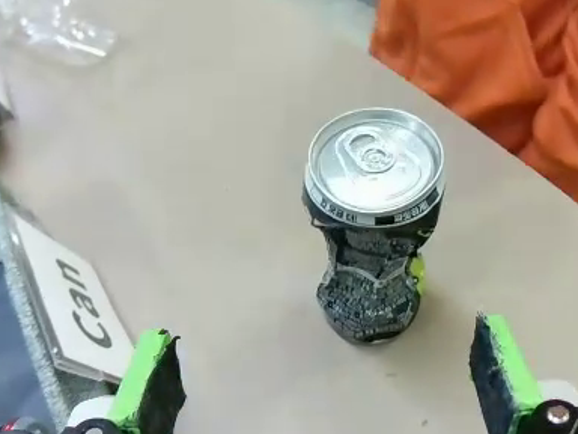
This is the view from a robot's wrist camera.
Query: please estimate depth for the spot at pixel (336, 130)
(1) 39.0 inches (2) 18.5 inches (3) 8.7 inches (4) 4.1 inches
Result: 3
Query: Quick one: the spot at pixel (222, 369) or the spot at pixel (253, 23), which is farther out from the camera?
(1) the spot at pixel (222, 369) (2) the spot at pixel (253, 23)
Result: 2
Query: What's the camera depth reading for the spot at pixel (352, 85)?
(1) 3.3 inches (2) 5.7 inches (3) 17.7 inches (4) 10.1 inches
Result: 3
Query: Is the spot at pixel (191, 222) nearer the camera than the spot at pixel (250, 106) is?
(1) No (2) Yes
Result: 2
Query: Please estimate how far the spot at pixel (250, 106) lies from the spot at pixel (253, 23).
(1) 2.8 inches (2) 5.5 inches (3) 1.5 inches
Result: 2
